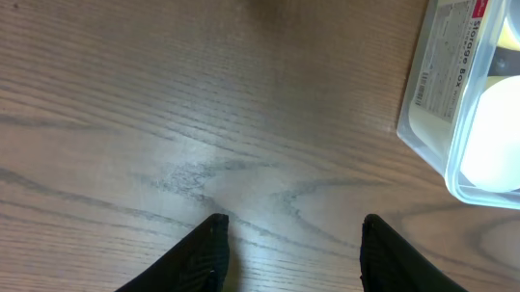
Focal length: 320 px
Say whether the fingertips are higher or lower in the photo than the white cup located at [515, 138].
The fingertips are lower in the photo.
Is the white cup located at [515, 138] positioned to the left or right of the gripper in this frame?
To grasp the white cup located at [515, 138], the jaws have to slide right.
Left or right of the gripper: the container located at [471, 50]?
With respect to the fingers, the container located at [471, 50] is located on the right.
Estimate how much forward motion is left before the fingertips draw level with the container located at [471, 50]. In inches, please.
In the pointing direction, the distance still to close between the jaws and the container located at [471, 50] is 4.6 inches.
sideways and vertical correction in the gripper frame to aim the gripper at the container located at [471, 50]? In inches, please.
The alignment correction needed for the container located at [471, 50] in the tool frame is 4.3 inches to the right and 1.2 inches up.
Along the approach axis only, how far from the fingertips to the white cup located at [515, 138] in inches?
In the gripper's forward direction, the gap from the tips to the white cup located at [515, 138] measures 4.1 inches.
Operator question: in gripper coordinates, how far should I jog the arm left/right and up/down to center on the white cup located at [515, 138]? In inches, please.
The sideways and vertical offset from the gripper's axis to the white cup located at [515, 138] is 5.8 inches to the right and 1.0 inches down.
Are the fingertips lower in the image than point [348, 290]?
No.
